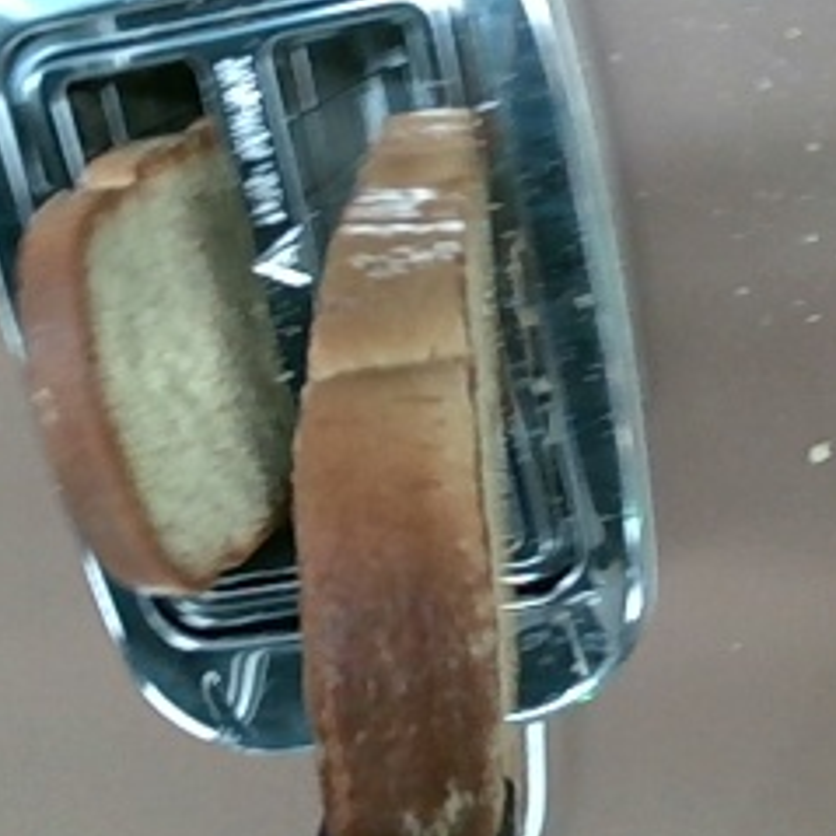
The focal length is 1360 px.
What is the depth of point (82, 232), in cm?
30.2
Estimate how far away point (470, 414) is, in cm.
15.3
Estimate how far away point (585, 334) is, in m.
0.336
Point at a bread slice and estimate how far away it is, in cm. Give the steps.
Position in the image: (155, 379)
Edges: (102, 154), (208, 586)
Apparent size = sqrt((208 - 102)^2 + (586 - 154)^2) = 445 px
True size ≈ 10.8 cm
Distance from the camera = focal length * true size / apparent size = 1360 * 10.8 / 445 = 33.0 cm
